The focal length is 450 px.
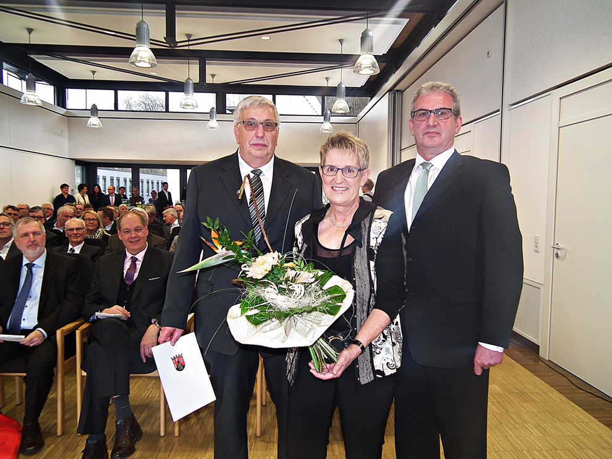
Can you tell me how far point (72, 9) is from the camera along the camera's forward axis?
293 inches

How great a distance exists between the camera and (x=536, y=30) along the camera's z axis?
14.5 ft

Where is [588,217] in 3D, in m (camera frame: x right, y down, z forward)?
(2.36, -0.10, 3.75)

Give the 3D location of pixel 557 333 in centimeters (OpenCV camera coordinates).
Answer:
(237, 98, 423)

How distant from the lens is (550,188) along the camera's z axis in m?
4.29

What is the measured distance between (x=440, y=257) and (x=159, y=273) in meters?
2.20

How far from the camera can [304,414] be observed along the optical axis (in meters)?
1.67

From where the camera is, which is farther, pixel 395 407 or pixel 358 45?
pixel 358 45

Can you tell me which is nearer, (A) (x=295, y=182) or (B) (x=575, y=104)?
(A) (x=295, y=182)

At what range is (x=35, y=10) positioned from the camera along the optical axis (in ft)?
25.1

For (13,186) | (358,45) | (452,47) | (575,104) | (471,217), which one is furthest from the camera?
(13,186)

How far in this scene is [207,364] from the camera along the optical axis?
2125mm

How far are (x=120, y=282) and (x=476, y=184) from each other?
2.61 meters

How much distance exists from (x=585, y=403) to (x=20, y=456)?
3.98 metres

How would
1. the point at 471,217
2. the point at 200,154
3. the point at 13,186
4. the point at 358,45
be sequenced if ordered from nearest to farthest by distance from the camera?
the point at 471,217, the point at 358,45, the point at 13,186, the point at 200,154

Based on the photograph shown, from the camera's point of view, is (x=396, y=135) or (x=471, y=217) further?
(x=396, y=135)

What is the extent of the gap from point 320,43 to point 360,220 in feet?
27.2

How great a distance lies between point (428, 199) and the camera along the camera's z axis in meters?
1.92

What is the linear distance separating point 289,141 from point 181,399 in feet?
41.5

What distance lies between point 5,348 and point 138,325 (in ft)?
2.90

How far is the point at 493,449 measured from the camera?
2846 mm

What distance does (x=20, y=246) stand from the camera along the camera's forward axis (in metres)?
3.33

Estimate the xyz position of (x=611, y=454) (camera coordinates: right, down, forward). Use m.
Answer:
(1.90, 1.39, 2.78)
